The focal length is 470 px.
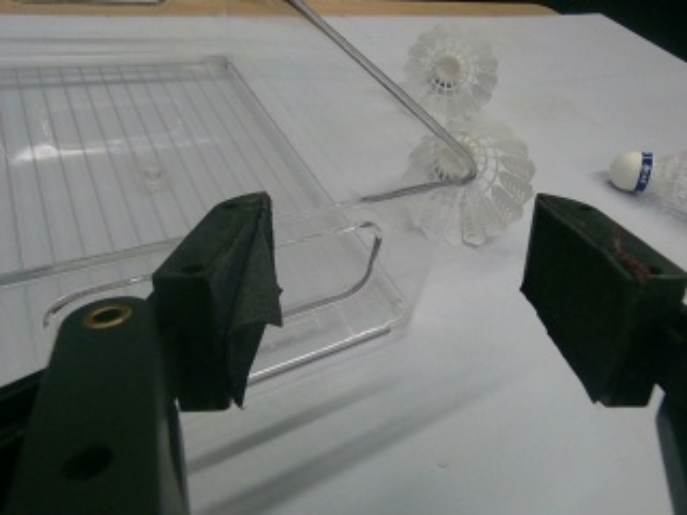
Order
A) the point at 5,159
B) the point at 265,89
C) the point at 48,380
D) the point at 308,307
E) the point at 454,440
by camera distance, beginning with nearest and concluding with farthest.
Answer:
the point at 48,380, the point at 454,440, the point at 308,307, the point at 5,159, the point at 265,89

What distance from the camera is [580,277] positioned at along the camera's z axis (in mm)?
87

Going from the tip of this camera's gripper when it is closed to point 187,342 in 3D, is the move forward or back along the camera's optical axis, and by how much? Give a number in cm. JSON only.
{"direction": "back", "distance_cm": 2.9}

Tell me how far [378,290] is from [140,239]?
10.4 cm

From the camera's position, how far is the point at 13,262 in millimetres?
187

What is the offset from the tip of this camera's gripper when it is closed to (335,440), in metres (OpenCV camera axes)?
(-0.015, 0.066, 0.048)

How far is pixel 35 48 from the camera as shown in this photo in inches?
11.98

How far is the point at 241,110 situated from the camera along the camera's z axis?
0.29m

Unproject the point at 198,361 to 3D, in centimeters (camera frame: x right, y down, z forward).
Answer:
(-2.4, 1.7, 7.9)

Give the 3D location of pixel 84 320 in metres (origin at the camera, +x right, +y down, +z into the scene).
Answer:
(-0.039, 0.010, 0.073)

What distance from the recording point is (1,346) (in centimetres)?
16.1

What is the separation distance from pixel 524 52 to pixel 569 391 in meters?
0.40

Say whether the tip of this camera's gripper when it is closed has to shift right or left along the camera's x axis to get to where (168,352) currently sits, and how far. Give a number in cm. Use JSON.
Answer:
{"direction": "left", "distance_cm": 3.9}

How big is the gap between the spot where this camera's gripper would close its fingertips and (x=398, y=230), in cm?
3.7

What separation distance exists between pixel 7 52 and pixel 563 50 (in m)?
0.49

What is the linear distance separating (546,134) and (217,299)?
33.2cm

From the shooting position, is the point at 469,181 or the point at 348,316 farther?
the point at 348,316

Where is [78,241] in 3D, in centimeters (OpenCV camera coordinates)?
(-10.8, -0.7, 19.9)

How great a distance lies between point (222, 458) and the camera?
0.480ft

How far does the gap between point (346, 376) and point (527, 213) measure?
6.15 inches

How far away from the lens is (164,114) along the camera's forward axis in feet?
0.91

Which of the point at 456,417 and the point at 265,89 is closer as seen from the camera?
the point at 456,417

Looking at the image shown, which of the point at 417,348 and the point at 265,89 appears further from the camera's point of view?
the point at 265,89

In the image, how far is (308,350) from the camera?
17.6cm

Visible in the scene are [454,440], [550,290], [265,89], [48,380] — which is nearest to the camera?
[48,380]

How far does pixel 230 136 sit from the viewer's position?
27.1 centimetres

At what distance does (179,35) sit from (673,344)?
37.7cm
